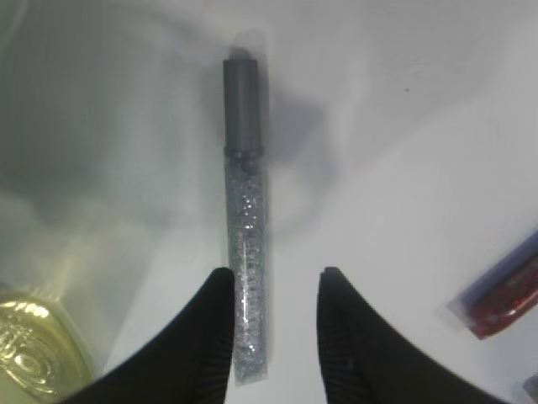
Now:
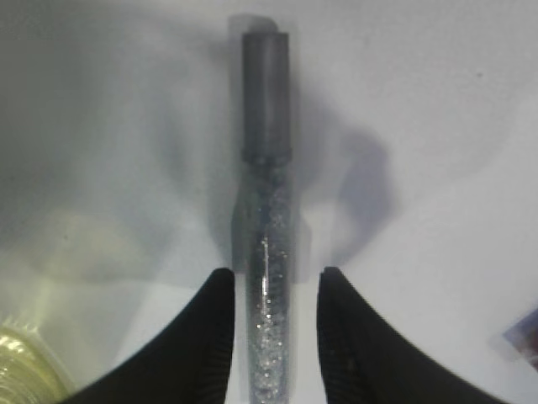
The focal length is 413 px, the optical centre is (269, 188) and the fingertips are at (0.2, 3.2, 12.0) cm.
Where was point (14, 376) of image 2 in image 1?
[39, 338]
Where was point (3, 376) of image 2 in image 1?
[28, 337]
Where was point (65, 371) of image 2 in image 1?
[80, 336]
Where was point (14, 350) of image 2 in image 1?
[39, 316]
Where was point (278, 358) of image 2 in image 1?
[256, 320]
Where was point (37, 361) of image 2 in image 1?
[57, 326]
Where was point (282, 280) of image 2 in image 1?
[258, 253]
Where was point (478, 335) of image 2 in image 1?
[426, 304]
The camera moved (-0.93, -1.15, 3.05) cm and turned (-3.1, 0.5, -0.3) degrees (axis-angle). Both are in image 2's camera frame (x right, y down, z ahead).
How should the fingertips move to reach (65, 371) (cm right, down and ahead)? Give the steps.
Match in image 1: (80, 336)
Lens distortion: small
Corrected for the turn = (80, 336) rotated by (3.1, -0.5, 0.3) degrees = (78, 311)
Shift in y = 311 - 371 = -60 px
Pixels from centre = 311 - 188 = 123 px
Depth = (focal length × move down - pixels from centre × move ahead) / shift = (413 × (-1.15) - 123 × 3.05) / (-60) = (-474.95 - 375.15) / (-60) = -850.1 / (-60) = 14.2 cm
Right of the camera = (x - centre x) × depth / focal length = (65 - 269) × 14.2 / 413 = -7.0 cm
Down from the camera = (y - centre y) × depth / focal length = (371 - 188) × 14.2 / 413 = 6.3 cm
From the fingertips = (right, down, depth) - fingertips = (-7.0, 6.3, 14.2) - (0.2, 3.2, 12.0) = (-7.2, 3.1, 2.2) cm
Between the fingers? no
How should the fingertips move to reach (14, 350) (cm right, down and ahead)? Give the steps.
Match in image 1: (39, 316)
Lens distortion: small
Corrected for the turn = (39, 316) rotated by (3.1, -0.5, 0.3) degrees = (37, 291)
Shift in y = 291 - 350 = -59 px
Pixels from centre = 291 - 188 = 103 px
Depth = (focal length × move down - pixels from centre × move ahead) / shift = (413 × (-1.15) - 103 × 3.05) / (-59) = (-474.95 - 314.15) / (-59) = -789.1 / (-59) = 13.4 cm
Right of the camera = (x - centre x) × depth / focal length = (14 - 269) × 13.4 / 413 = -8.3 cm
Down from the camera = (y - centre y) × depth / focal length = (350 - 188) × 13.4 / 413 = 5.3 cm
From the fingertips = (right, down, depth) - fingertips = (-8.3, 5.3, 13.4) - (0.2, 3.2, 12.0) = (-8.5, 2.1, 1.4) cm
Between the fingers? no
